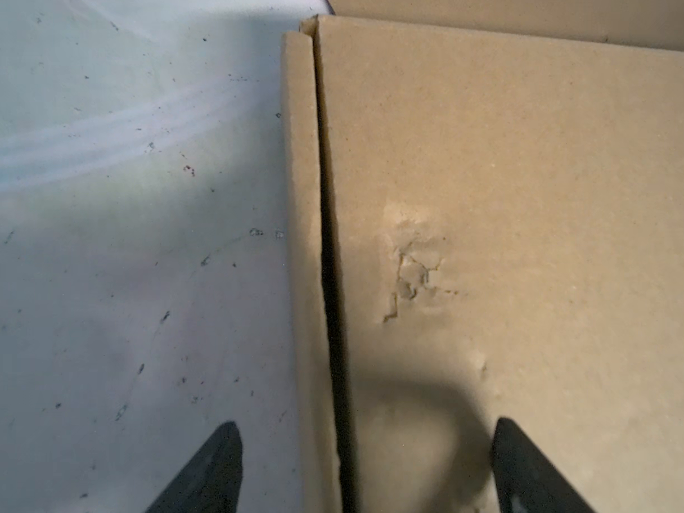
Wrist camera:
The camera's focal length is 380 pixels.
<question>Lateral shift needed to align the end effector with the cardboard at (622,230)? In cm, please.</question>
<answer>Right by 8.9 cm.</answer>
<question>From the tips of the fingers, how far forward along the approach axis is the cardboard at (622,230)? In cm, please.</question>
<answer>4.9 cm.</answer>
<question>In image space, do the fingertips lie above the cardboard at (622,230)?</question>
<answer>No.</answer>
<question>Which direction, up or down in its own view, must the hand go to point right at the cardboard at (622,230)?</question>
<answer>Up.</answer>
